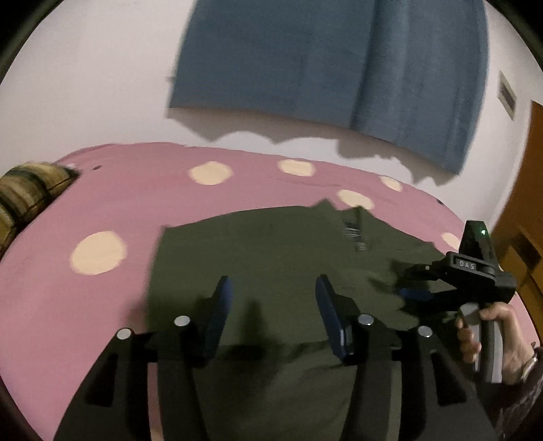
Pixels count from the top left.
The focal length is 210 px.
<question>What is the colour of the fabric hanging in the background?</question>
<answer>Dark greyish blue.</answer>
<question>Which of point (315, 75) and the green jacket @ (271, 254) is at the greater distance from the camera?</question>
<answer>Point (315, 75) is further away.</answer>
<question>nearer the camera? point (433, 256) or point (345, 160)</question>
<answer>I'd say point (433, 256).</answer>
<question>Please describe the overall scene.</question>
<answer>A dark green garment is spread out on a pink cloth with pale round spots. Black gripper fingers extend into the view from the bottom, and a hand holding a black device is visible at the right. A dark greyish-blue fabric hangs against a white wall in the background.</answer>
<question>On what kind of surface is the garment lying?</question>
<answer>The garment is lying on a pink cloth with pale round spots.</answer>
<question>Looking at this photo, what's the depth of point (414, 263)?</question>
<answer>34.6 cm from the camera.</answer>
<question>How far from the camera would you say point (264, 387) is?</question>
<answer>It's roughly 14.6 cm from the lens.</answer>
